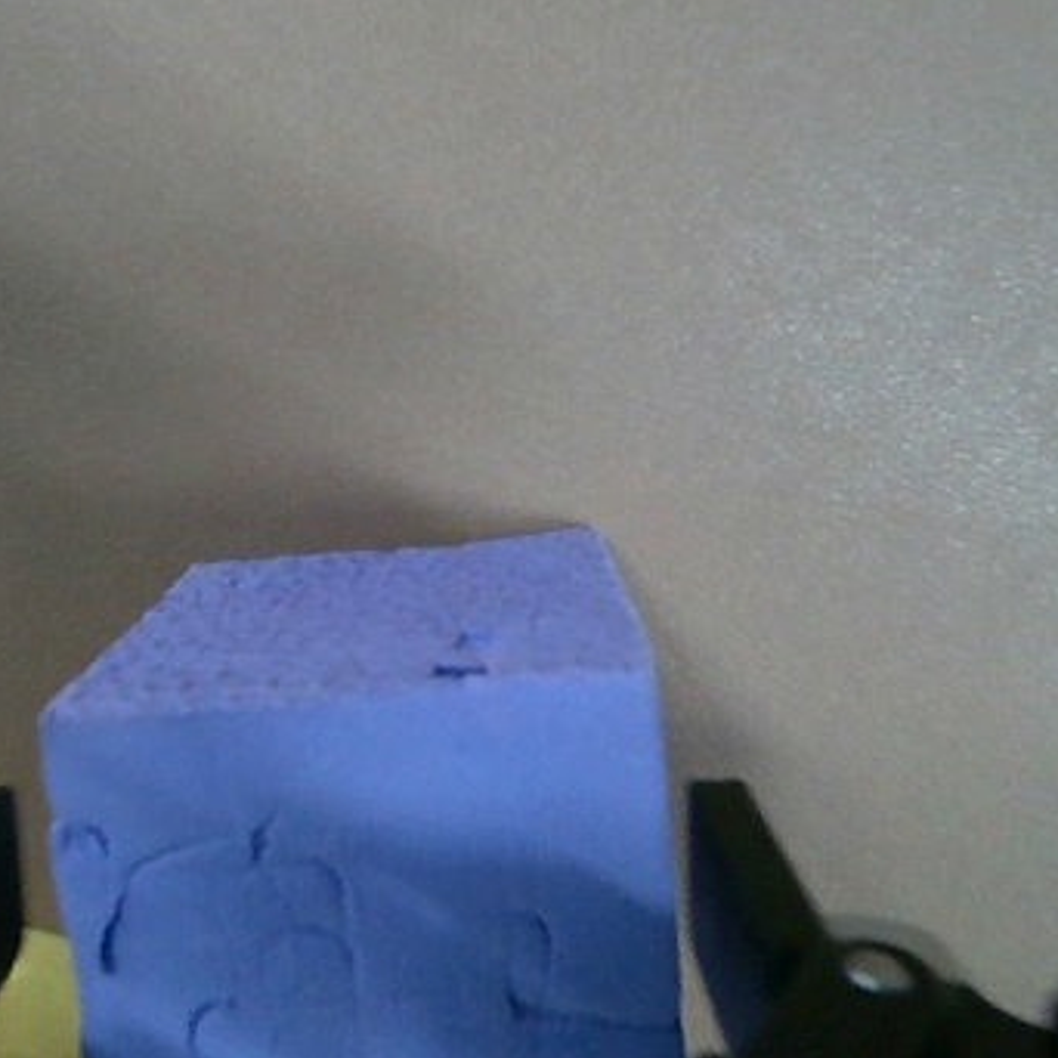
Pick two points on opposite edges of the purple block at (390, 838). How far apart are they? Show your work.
Actual span ≈ 5.8 cm
Endpoints: (57, 870), (666, 812)
Span in pixels = √((666 - 57)² + (870 - 812)²) = 612 px
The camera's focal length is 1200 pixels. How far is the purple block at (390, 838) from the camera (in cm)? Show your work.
Distance from the camera = focal length × actual span / span in pixels = 1200 × 5.8 / 612 = 11.4 cm
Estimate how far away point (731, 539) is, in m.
0.169
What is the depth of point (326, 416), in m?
0.170
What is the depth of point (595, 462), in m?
0.169
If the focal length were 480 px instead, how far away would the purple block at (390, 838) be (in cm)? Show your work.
Distance from the camera = focal length × actual span / span in pixels = 480 × 5.8 / 612 = 4.5 cm
